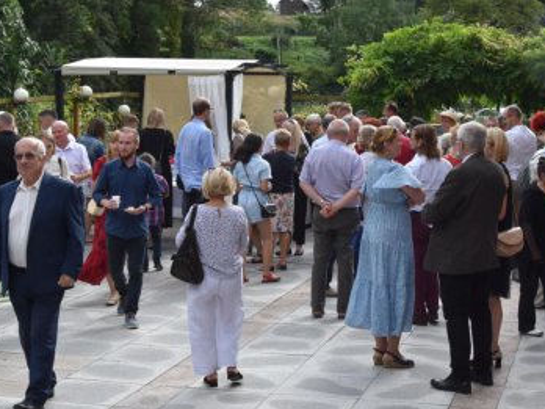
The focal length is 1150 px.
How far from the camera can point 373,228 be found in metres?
8.98

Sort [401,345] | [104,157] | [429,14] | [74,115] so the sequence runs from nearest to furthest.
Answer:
[401,345] → [104,157] → [74,115] → [429,14]

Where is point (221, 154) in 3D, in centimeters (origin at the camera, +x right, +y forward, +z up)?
(-80, 1796, 78)

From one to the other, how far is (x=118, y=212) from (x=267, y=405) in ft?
10.3

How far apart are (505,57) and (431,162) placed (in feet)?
54.7

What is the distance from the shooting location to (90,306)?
11688 millimetres

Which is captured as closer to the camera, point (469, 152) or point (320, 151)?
point (469, 152)

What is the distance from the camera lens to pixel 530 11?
6164 centimetres

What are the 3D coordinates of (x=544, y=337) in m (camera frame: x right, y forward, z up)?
(2.43, 10.29, -1.19)

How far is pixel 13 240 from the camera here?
7.71m

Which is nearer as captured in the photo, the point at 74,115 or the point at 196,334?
the point at 196,334

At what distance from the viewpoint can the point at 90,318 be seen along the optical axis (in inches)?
437

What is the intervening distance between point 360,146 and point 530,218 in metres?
2.76

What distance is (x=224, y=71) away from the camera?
17779mm

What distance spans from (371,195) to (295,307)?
2911 mm

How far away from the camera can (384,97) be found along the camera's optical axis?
1033 inches

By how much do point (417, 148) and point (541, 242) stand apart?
4.73 ft

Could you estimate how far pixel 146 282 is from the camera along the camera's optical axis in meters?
13.0

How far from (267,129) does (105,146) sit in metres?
4.75

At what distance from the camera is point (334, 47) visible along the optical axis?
190ft

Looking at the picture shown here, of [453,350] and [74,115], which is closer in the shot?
[453,350]

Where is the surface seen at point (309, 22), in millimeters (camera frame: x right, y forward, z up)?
(2147, 66994, 10602)

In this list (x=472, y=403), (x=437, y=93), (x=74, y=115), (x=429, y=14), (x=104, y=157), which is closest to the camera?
(x=472, y=403)
